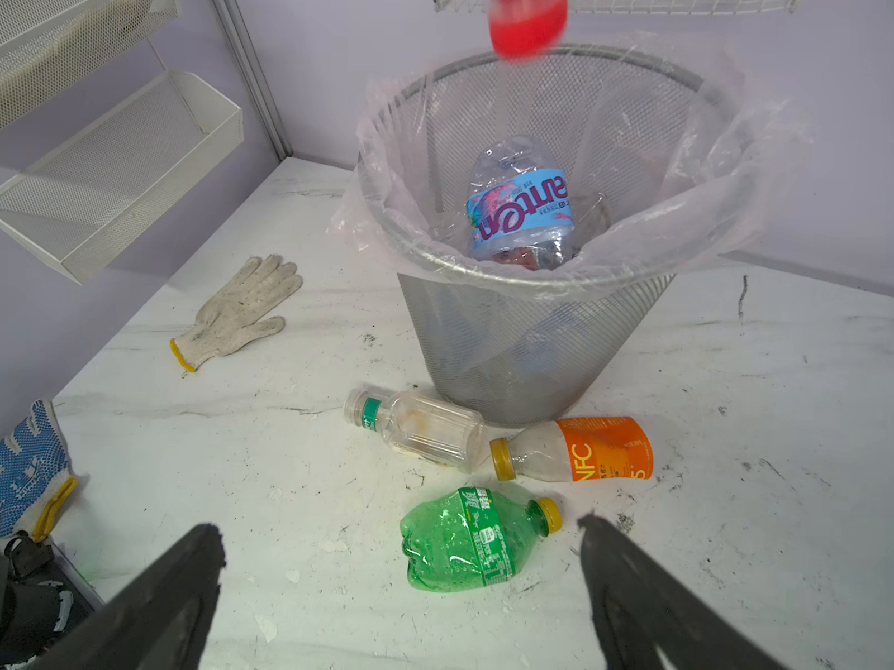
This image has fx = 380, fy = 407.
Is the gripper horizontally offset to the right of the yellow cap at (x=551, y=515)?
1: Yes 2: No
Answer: 2
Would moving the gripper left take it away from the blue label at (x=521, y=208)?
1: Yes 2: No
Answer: 1
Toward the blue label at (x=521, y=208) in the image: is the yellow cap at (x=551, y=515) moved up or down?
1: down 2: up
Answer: 2
